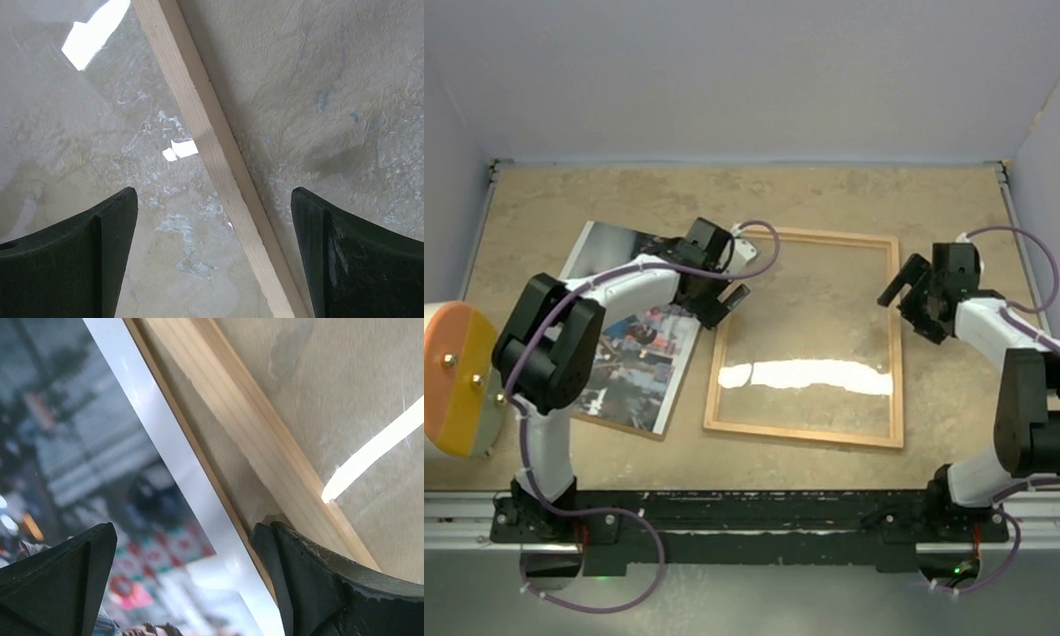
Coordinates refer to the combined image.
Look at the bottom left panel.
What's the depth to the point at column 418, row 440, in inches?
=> approx. 4.9 in
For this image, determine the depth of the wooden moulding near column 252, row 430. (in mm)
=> approx. 132 mm
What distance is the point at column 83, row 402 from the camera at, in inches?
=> approx. 5.6 in
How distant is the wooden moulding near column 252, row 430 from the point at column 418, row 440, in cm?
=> approx. 7.1 cm
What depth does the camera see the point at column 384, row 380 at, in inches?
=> approx. 4.6 in
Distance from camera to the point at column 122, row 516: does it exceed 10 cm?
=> yep
